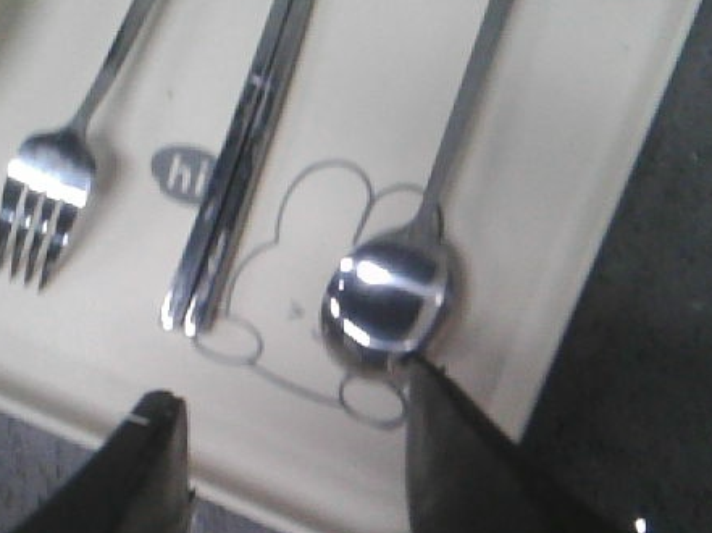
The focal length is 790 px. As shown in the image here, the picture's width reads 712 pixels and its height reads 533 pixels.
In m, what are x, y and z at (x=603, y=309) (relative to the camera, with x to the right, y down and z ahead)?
(0.071, 0.012, 0.238)

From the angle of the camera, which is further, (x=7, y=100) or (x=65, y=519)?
(x=7, y=100)

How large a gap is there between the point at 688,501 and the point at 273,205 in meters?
0.144

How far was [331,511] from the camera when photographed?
0.232 metres

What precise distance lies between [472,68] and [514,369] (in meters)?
0.088

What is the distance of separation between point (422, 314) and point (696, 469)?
0.087m

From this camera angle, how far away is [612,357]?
238mm

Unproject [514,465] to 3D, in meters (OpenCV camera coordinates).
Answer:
(0.017, 0.022, 0.091)

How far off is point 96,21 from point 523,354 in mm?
161

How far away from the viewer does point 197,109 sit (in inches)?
9.30

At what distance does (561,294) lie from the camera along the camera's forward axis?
0.754 ft

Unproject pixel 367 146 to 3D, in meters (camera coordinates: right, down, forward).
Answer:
(0.003, -0.036, 0.237)

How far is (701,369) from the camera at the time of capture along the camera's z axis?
23.8 cm

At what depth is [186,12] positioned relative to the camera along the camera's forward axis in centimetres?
23.7

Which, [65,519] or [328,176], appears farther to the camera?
[328,176]

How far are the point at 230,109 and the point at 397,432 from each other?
4.23 inches

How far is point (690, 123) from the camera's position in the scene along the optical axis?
0.790 ft

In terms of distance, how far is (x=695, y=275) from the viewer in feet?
0.785

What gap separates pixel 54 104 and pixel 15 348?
75 mm

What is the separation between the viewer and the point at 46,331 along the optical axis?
23.3cm
